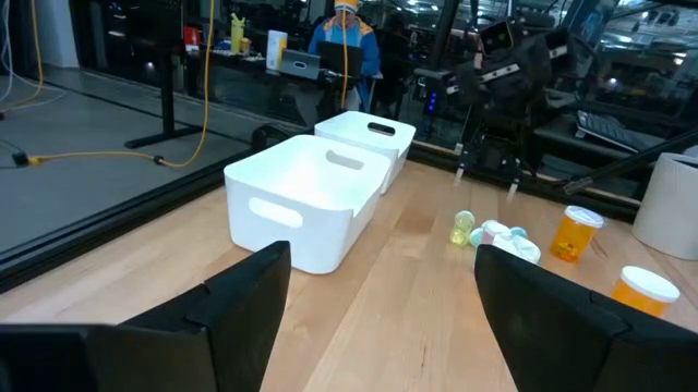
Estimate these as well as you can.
<question>Does the white cap located at 646,282 sit sideways between the bottle located at 464,223 and the image's right edge?</question>
<answer>yes</answer>
<question>If a pointer landed on the white cap located at 646,282 when it was meant for the bottle located at 464,223, which direction would correct it, left or right?</question>
<answer>left</answer>
<question>If a depth cutoff kept only the closer of the bottle located at 464,223 and the white cap located at 646,282, would the bottle located at 464,223 be cut out?</question>
<answer>yes</answer>
<question>In a re-render with exponential distance fog, which would show weaker contrast, the white cap located at 646,282 or the bottle located at 464,223?</question>
<answer>the bottle</answer>
